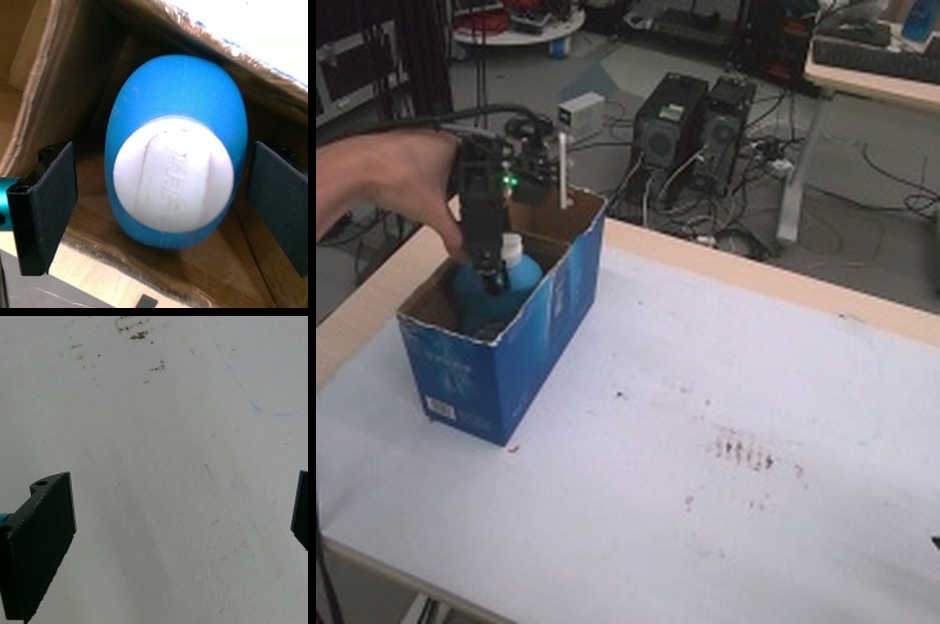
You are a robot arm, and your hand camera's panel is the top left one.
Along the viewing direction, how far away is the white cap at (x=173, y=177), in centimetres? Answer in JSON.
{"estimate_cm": 9.0}
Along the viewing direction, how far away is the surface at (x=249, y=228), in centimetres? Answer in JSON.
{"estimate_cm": 22.8}
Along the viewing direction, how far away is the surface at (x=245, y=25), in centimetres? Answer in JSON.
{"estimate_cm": 24.0}
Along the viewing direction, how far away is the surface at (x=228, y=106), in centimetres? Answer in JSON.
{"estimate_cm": 10.8}
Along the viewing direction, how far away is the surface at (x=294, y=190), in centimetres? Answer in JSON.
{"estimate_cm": 8.2}
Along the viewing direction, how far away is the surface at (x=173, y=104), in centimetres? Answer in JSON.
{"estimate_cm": 8.3}
